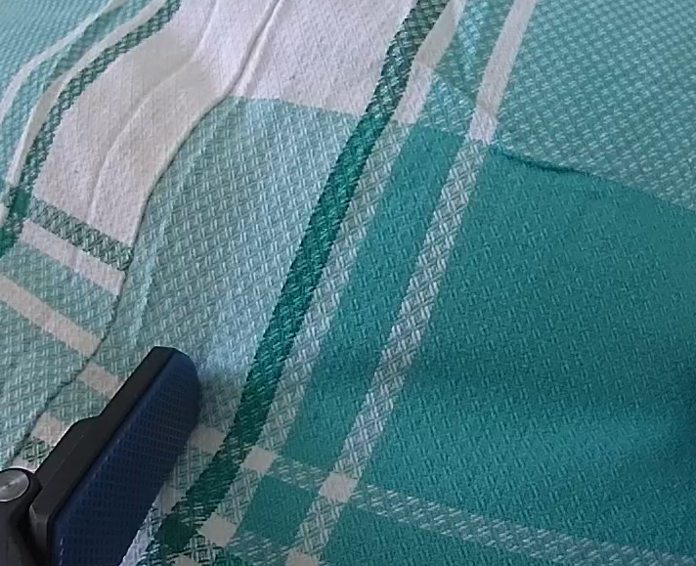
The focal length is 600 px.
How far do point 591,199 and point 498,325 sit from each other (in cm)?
3.1

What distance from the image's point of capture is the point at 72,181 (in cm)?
12.3

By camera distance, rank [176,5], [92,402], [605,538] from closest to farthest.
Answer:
[605,538], [92,402], [176,5]

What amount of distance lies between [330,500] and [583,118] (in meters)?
0.086

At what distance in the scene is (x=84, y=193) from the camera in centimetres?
12.1

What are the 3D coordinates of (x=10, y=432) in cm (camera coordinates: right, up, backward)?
(-6.3, -2.9, -9.7)

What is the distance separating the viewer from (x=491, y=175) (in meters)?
0.109

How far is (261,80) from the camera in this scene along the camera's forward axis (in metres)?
0.130

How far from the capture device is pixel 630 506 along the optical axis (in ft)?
0.255

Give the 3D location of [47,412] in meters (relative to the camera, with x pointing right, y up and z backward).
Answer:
(-0.054, -0.025, -0.098)

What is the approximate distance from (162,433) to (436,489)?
4.2 cm

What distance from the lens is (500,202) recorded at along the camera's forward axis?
106 millimetres

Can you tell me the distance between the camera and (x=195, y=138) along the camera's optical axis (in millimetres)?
124

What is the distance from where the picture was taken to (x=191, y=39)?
14.1cm

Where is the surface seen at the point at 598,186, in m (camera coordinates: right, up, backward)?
(0.047, 0.017, -0.105)

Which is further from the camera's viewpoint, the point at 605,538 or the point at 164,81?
the point at 164,81

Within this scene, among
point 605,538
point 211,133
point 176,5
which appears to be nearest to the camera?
point 605,538

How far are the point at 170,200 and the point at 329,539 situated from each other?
70 mm

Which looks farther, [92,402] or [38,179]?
[38,179]

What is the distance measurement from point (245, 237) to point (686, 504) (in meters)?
0.087

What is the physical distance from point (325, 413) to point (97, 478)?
0.119 feet

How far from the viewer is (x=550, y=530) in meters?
0.078
